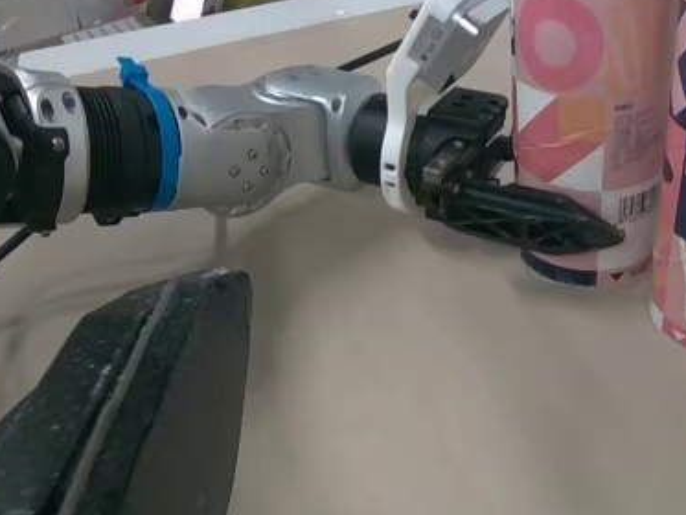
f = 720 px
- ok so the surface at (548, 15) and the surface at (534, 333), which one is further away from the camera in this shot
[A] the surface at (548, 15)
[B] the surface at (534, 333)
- [B] the surface at (534, 333)
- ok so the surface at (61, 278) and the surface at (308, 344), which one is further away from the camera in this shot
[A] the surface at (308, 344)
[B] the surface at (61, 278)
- [B] the surface at (61, 278)
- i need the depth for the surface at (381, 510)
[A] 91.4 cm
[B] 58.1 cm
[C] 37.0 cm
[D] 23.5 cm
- [D] 23.5 cm
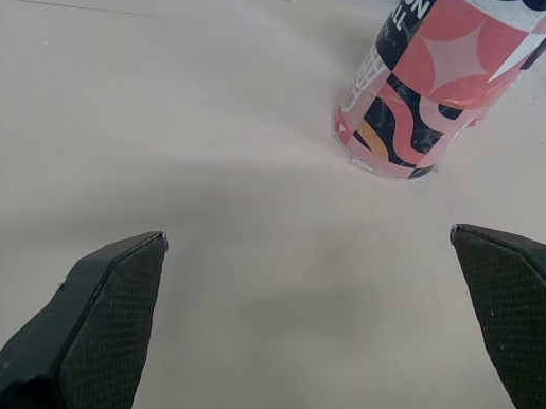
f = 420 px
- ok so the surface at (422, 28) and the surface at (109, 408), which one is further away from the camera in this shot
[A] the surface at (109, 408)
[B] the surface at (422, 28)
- [B] the surface at (422, 28)
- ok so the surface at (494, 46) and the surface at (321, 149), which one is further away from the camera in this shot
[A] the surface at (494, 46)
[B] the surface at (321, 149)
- [B] the surface at (321, 149)
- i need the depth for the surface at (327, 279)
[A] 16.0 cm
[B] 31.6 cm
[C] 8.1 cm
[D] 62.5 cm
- [A] 16.0 cm
